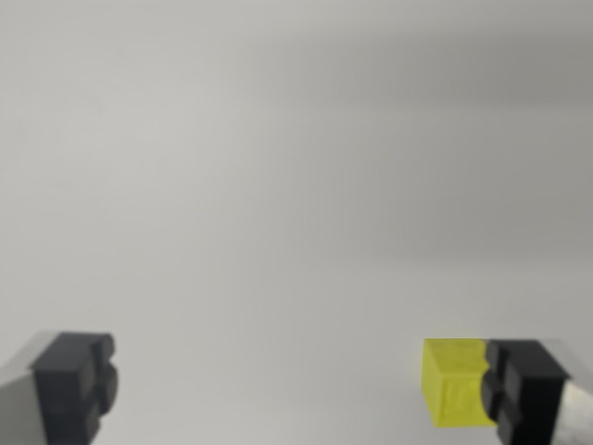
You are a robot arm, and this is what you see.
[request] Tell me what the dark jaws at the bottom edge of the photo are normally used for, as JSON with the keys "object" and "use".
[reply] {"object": "gripper jaws", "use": "grasping and holding objects"}
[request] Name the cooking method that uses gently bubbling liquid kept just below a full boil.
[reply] Simmering
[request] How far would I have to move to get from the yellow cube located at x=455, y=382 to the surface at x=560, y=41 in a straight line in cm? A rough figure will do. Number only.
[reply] 29
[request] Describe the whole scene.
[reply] A plain, pale grey surface fills most of the view. A bright yellow block sits at the lower right, beside one of two dark gripper fingers that reach in from the bottom corners. The rest of the surface is empty.
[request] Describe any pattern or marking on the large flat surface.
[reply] It is mostly plain, with soft, slightly darker bands of shadow towards the right side.
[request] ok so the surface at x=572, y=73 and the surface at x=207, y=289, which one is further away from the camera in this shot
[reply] surface at x=207, y=289
